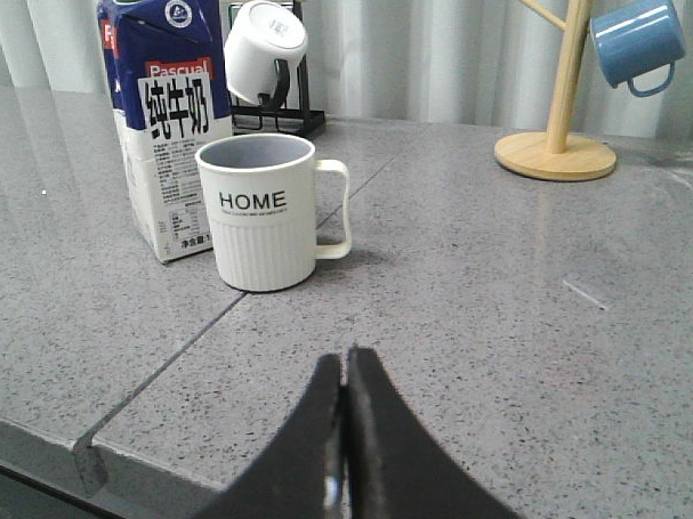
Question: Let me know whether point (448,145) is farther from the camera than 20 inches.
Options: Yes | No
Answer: Yes

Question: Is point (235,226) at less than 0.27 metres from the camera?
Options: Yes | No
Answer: No

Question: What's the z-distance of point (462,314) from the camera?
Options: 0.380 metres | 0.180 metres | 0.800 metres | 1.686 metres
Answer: 0.380 metres

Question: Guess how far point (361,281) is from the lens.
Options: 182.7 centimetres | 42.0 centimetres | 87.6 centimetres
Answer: 42.0 centimetres

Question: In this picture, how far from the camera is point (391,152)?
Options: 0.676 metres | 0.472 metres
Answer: 0.676 metres

